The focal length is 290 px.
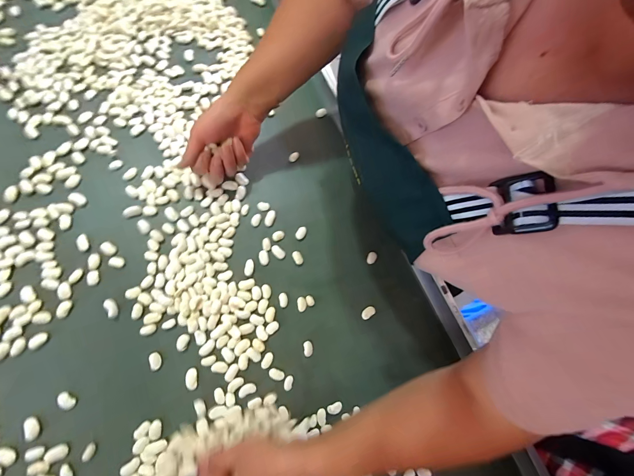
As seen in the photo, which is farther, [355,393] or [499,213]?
[355,393]

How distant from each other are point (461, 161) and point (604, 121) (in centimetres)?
8.2

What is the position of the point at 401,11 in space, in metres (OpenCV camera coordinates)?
(0.065, -0.175, 0.221)

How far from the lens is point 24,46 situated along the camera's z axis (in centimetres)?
45.3

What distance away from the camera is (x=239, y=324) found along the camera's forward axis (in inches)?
15.98

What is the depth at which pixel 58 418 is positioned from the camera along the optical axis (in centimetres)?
34.1

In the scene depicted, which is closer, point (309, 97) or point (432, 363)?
point (432, 363)

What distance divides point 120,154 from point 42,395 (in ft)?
1.089

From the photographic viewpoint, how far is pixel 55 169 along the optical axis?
0.409m

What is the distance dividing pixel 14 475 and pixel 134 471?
12.4cm

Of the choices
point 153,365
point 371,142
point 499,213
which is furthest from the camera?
point 153,365

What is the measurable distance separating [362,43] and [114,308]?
0.424 meters

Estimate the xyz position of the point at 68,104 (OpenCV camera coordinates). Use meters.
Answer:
(-0.385, -0.207, 0.443)

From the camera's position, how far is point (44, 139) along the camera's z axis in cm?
42.0

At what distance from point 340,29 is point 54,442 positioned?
0.615 m

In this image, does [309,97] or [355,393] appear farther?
[309,97]

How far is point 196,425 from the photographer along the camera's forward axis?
36.3 cm

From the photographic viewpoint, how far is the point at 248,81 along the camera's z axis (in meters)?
0.374

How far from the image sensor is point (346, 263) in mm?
460

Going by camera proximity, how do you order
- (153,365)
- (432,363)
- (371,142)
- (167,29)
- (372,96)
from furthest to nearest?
(167,29), (432,363), (153,365), (371,142), (372,96)

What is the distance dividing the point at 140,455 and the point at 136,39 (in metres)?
0.630

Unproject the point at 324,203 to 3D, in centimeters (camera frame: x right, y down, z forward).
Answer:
(1.3, -5.7, 47.4)

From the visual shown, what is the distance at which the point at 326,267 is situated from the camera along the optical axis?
1.485 ft
